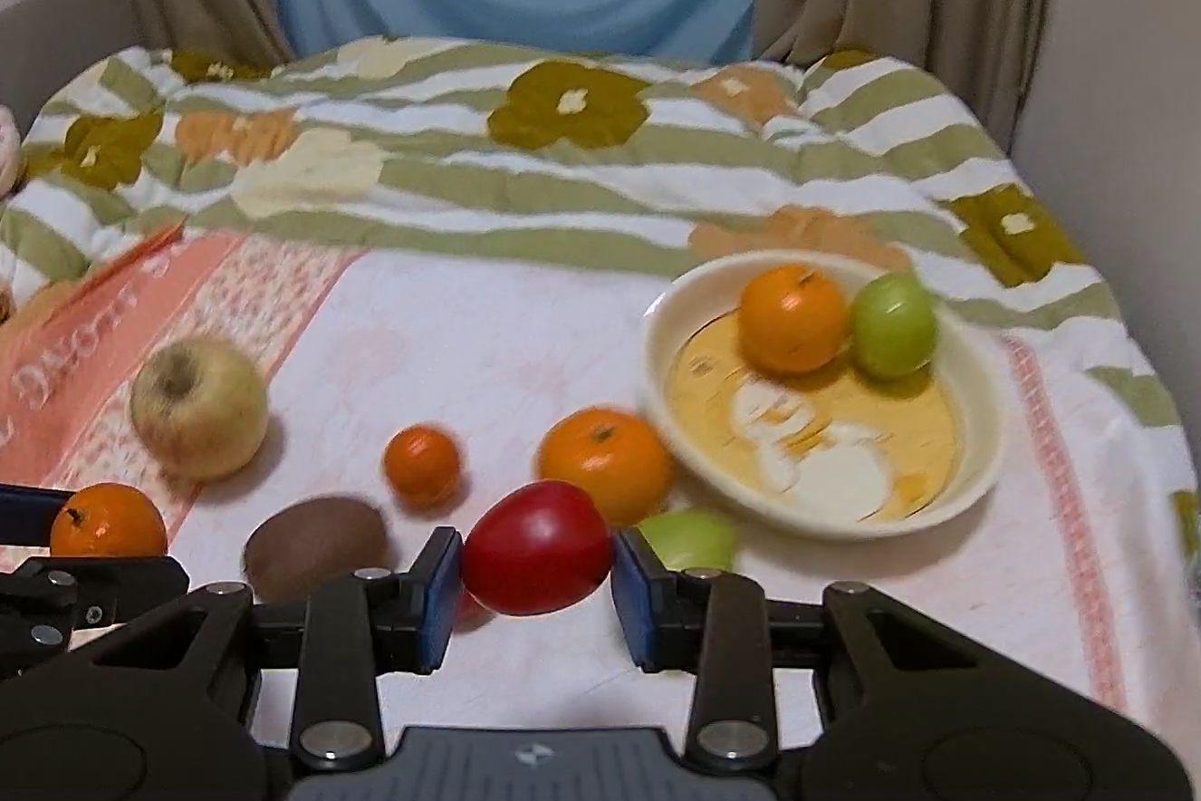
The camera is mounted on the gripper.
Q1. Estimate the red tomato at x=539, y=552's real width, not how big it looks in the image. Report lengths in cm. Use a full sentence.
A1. The red tomato at x=539, y=552 has a width of 3.2 cm.

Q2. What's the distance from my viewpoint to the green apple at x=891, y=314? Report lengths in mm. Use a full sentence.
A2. In this image, the depth of the green apple at x=891, y=314 is roughly 317 mm.

